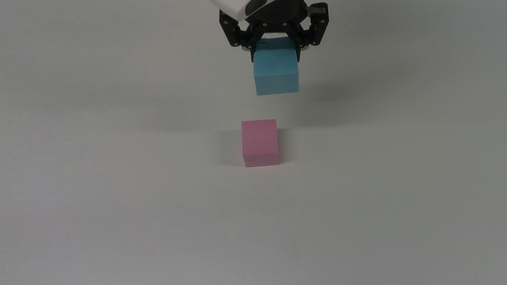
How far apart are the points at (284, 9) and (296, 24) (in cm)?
6.5
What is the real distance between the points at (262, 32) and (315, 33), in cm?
7.1
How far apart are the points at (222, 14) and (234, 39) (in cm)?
4.5
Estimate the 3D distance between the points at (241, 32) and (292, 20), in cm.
8.2
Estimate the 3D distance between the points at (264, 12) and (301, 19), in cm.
6.8
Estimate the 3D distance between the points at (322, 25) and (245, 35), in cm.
10.8
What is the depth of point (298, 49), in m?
0.69
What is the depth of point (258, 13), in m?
0.58
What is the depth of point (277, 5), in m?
0.57
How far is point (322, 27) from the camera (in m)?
0.65
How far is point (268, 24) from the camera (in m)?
0.63
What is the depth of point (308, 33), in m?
0.68
